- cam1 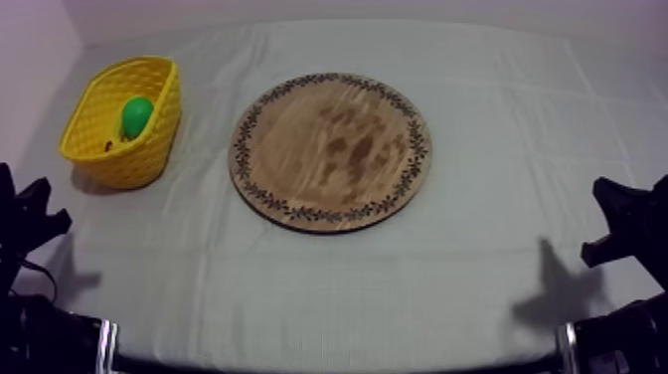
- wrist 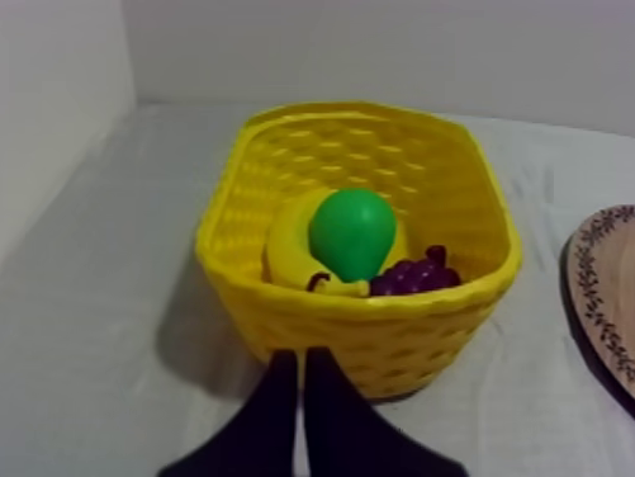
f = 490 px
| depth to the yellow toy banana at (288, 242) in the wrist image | 379 mm |
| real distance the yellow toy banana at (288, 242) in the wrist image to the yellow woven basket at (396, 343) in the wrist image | 156 mm |
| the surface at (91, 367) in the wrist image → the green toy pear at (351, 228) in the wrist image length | 214 mm |
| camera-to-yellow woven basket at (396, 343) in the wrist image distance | 246 mm |
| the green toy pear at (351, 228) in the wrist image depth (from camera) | 356 mm |
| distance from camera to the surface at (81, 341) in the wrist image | 336 mm |
